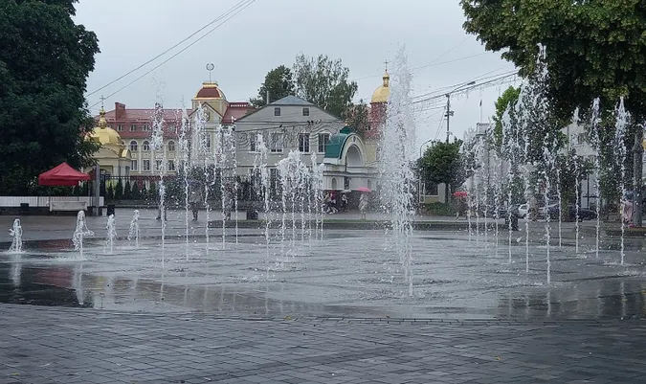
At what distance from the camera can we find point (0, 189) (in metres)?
44.4

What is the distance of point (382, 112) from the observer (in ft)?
234

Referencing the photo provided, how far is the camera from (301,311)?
33.6 feet

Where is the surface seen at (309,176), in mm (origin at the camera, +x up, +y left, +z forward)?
(1117, 977, 60156)

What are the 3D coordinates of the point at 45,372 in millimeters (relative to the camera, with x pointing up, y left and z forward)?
(-1465, 2259, 6715)

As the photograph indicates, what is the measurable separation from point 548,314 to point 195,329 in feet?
14.1

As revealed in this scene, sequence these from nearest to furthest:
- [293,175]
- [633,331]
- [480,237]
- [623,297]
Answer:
[633,331] < [623,297] < [480,237] < [293,175]

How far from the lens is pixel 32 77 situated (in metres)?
44.5

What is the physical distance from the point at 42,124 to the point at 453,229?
22281mm

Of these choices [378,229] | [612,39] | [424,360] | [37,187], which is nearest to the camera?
[424,360]

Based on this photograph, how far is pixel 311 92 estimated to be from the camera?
78125 millimetres

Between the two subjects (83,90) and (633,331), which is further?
(83,90)

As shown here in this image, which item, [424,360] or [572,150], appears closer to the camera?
[424,360]

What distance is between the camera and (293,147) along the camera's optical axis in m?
67.6

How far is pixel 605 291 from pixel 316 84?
6716cm

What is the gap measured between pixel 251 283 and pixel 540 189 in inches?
1762

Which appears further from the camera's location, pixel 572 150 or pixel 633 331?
pixel 572 150

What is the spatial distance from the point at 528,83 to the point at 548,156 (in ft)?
79.6

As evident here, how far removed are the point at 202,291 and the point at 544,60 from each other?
1057 cm

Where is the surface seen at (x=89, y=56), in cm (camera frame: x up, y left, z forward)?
(786, 1350, 4769)

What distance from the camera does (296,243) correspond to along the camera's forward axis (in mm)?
24219

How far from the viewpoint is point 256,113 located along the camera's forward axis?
221ft

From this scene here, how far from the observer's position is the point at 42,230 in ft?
100
